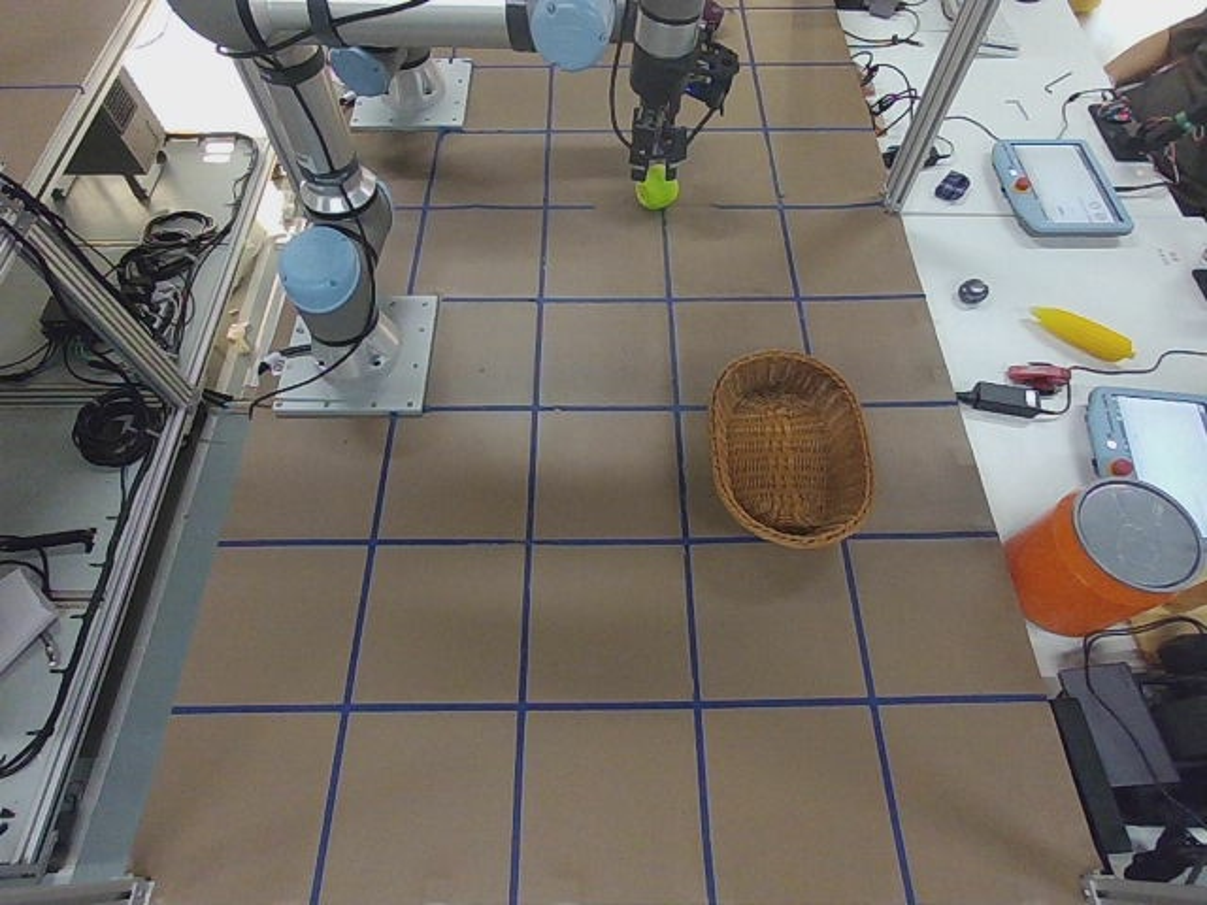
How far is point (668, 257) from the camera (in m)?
1.351
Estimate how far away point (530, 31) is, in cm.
67.8
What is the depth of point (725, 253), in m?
1.356
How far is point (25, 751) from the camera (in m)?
1.514
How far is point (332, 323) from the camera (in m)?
1.077
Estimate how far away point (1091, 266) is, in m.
1.436
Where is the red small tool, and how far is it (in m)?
(1032, 376), 1.278 m
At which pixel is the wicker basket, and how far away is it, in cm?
(802, 477), 109.6 cm
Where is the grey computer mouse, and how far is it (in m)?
(974, 289), 1.390 m
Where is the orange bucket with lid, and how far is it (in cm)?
(1083, 557), 91.9 cm
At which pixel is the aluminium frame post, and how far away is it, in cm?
(894, 198), 137.5 cm
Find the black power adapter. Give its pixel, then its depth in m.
(1015, 400), 1.254 m
